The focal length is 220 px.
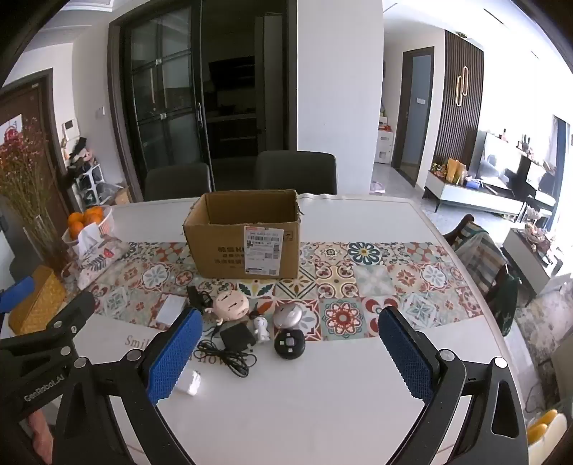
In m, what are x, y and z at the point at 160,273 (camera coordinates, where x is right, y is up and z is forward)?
(-0.335, -0.104, 0.512)

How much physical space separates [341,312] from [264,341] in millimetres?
166

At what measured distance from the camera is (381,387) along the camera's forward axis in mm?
284

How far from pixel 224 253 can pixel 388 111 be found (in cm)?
406.3

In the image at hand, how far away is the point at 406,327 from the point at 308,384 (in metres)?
0.307

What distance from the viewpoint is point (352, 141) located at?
1508 mm

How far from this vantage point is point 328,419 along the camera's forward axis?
0.815 feet

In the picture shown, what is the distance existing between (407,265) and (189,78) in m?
1.855

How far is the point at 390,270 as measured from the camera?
51.0 cm

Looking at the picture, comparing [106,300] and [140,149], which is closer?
[106,300]

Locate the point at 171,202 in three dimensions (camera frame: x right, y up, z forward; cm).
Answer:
(-48.8, 13.5, 84.6)

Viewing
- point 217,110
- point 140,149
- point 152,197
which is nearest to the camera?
point 152,197

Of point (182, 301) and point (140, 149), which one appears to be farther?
point (140, 149)

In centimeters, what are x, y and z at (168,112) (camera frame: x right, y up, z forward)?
(-97.1, 101.6, 145.2)

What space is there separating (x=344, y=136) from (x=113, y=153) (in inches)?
79.18

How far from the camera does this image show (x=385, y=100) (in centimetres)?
319.5

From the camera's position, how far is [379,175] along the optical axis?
310.6 centimetres

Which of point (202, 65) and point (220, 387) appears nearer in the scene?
point (220, 387)

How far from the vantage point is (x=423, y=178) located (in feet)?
8.253

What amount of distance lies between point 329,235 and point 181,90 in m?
1.664

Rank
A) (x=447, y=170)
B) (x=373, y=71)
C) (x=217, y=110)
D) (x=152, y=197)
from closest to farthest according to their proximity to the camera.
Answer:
(x=152, y=197), (x=373, y=71), (x=447, y=170), (x=217, y=110)

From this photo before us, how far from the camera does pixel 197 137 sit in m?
1.612

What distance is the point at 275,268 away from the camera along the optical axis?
474 millimetres
